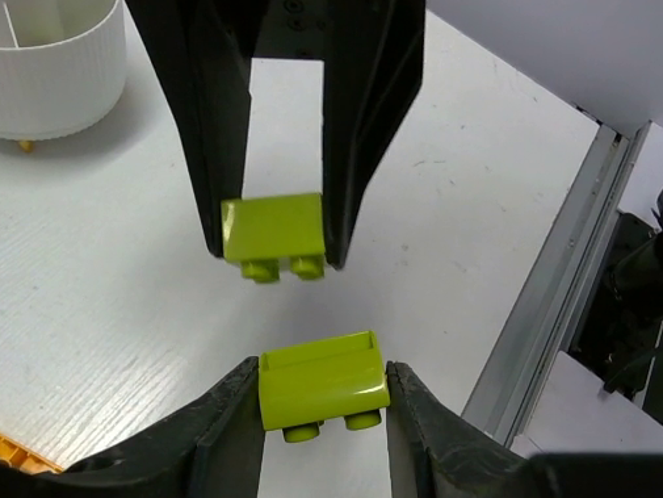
Can the hand, opened 6cm, get around the lime brick seen at <322, 379>? True or false?
True.
Check which of the white dish seen at <28, 61> and the lime brick seen at <322, 379> is farther from the camera. Use a full sentence.
Of the white dish seen at <28, 61> and the lime brick seen at <322, 379>, the one sitting further away is the white dish.
